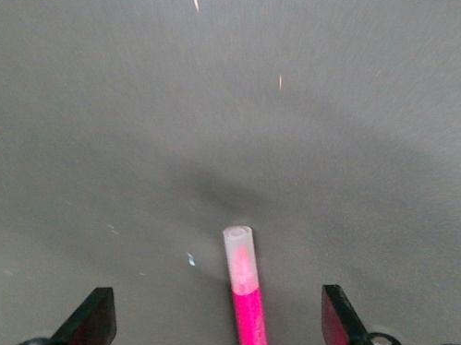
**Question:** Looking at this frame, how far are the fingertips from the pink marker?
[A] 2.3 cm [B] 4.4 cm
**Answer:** B

